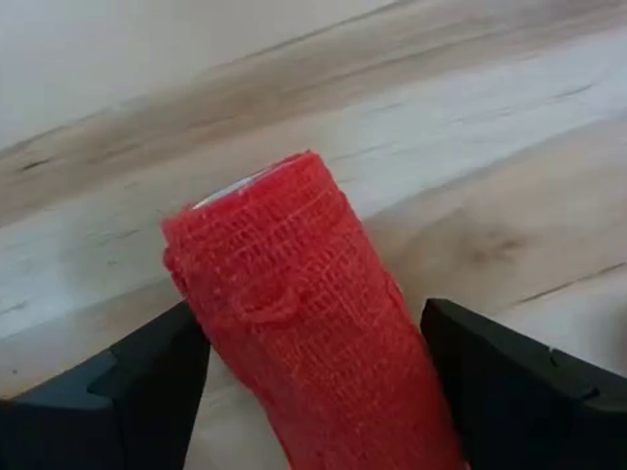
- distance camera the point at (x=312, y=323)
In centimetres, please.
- Around 8.1 centimeters.
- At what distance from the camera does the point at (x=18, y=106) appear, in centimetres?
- Around 9.4 centimeters.
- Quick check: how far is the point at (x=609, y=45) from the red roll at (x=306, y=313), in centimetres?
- Around 10.3 centimeters.
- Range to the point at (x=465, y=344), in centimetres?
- Around 8.7 centimeters.
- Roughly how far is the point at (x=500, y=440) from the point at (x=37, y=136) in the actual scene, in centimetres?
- Around 11.7 centimeters.
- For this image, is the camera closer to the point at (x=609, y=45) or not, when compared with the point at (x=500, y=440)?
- Nope.
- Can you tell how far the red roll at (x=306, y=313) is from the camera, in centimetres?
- Around 8.0 centimeters.
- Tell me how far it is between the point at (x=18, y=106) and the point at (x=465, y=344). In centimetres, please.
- Around 11.3 centimeters.
